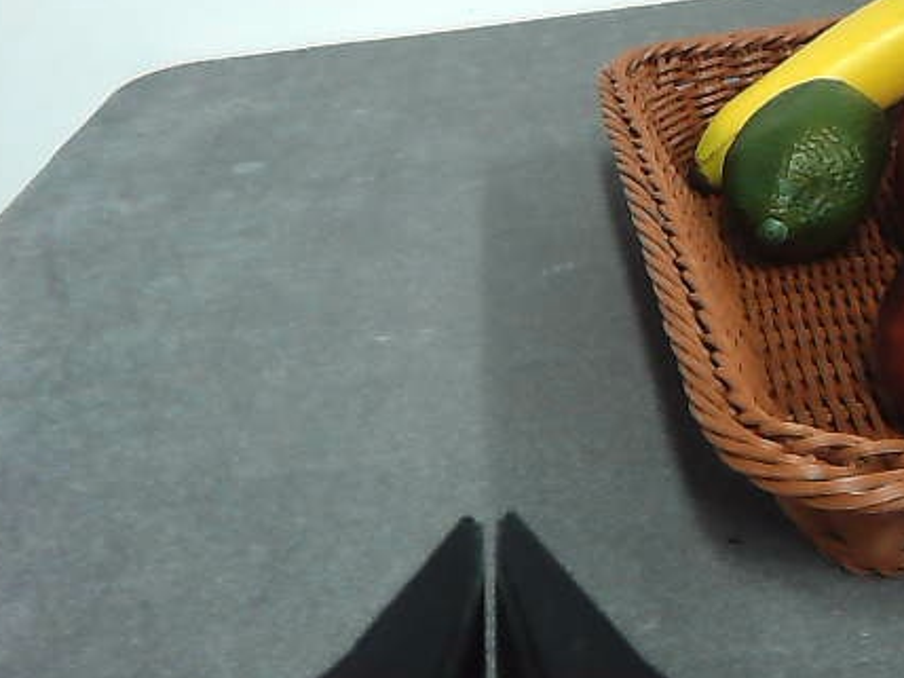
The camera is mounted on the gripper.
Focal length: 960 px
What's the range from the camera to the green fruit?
The z-distance from the camera to the green fruit is 33.7 centimetres.
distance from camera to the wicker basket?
The camera is separated from the wicker basket by 32.8 centimetres.
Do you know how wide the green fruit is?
The estimated width of the green fruit is 5.3 centimetres.
